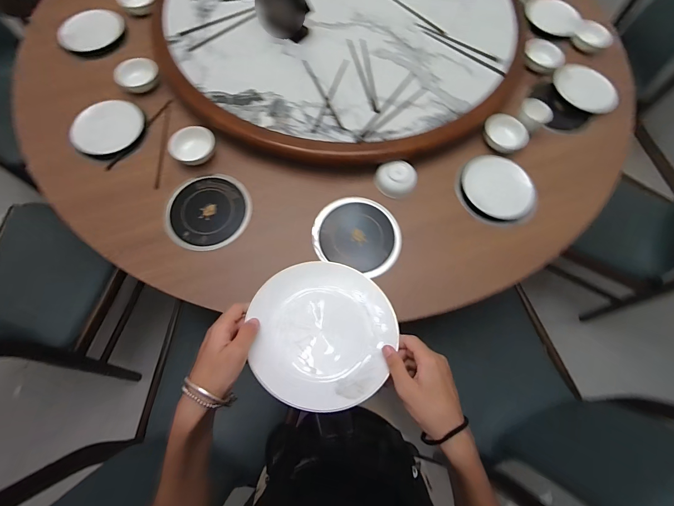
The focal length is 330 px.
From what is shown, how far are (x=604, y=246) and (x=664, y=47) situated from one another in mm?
987

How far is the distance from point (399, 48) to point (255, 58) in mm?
444

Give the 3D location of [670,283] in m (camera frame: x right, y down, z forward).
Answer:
(1.269, 0.116, 1.253)

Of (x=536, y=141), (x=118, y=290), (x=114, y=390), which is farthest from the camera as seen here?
(x=114, y=390)

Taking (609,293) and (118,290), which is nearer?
(118,290)

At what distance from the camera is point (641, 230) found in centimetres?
133.7

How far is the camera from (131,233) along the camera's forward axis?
0.846 metres

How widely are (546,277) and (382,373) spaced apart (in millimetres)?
2263

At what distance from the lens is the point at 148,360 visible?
1450 mm

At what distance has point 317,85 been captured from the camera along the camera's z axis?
95.6cm

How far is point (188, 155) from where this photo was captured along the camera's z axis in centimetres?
90.0

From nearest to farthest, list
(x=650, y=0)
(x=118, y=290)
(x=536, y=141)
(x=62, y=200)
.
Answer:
(x=62, y=200) → (x=536, y=141) → (x=118, y=290) → (x=650, y=0)

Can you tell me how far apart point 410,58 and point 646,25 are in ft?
4.789

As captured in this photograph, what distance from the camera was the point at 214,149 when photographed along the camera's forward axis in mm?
920

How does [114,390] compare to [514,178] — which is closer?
[514,178]

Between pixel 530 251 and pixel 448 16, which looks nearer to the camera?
pixel 530 251

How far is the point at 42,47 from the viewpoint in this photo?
1.054 m

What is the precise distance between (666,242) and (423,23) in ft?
4.065

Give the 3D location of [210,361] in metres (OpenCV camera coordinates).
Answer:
(-0.132, 0.113, 0.344)

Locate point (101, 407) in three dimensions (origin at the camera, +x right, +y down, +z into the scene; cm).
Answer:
(-96.7, 63.5, 135.3)

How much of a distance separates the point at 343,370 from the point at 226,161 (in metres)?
0.734

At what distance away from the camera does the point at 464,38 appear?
1064mm

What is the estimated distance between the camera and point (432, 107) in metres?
0.944
